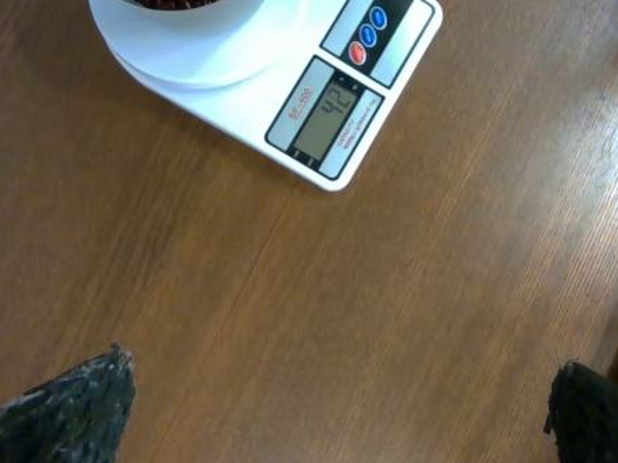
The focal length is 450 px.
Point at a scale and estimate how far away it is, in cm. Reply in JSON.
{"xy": [288, 71], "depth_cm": 29.7}
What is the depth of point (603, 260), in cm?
30.8
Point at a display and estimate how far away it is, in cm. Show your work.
Location: (331, 112)
Opposite edges: (306, 154), (345, 89)
Span in the image = √((345 - 306)² + (154 - 89)²) = 76 px
Physical span ≈ 5.1 cm
Depth = focal length · physical span / span in the image = 450 · 5.1 / 76 = 30.2 cm
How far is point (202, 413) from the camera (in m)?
0.297
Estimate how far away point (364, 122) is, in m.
0.301
